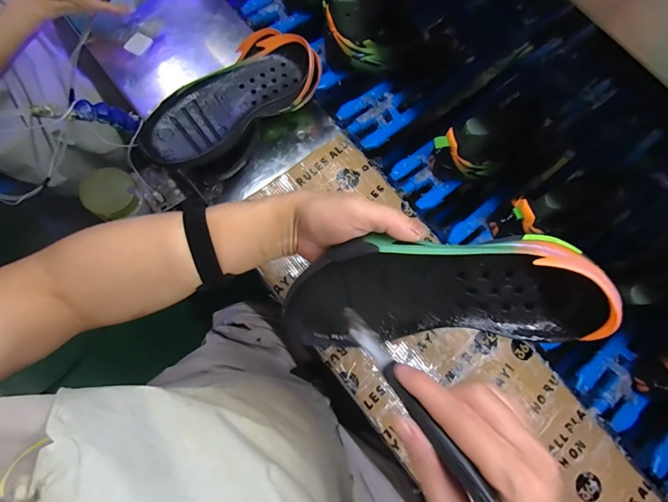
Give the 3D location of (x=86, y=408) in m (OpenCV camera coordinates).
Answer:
(-0.162, 0.103, 0.234)

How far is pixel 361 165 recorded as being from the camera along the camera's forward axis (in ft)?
1.79

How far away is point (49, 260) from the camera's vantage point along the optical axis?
0.987ft

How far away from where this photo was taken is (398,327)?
0.33 meters

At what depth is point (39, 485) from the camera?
18.1 cm

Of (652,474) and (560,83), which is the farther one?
(560,83)

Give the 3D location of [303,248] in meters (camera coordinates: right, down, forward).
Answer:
(-0.028, -0.003, 0.332)

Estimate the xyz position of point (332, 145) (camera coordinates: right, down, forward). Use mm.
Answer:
(-1, -163, 550)

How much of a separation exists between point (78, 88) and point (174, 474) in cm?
66.2

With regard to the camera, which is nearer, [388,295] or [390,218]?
[390,218]

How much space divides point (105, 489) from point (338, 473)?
0.24m

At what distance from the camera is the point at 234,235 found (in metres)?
0.32

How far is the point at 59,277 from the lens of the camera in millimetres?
295

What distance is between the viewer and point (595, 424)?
0.48 m

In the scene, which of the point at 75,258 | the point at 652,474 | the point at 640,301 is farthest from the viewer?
the point at 652,474

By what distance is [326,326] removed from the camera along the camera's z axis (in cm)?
34.4

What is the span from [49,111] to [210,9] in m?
0.34

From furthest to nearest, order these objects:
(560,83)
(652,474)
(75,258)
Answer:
(560,83) → (652,474) → (75,258)

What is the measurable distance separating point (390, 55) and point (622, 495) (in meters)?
0.71

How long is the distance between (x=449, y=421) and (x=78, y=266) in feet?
1.02

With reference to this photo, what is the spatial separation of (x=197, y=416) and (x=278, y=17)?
2.207 ft

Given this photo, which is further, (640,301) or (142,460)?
(640,301)

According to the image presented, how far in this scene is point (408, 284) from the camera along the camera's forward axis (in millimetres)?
314
